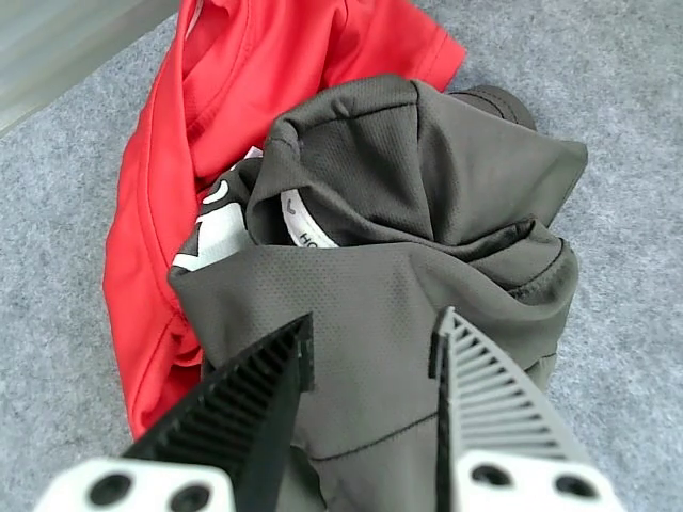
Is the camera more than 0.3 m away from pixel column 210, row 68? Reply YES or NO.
NO

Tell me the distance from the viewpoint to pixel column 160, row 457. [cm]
7.9 cm

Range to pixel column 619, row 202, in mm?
224 mm

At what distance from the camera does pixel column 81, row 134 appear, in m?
0.264 m

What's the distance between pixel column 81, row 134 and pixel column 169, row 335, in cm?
14.2 cm

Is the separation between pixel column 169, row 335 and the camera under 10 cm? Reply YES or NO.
NO

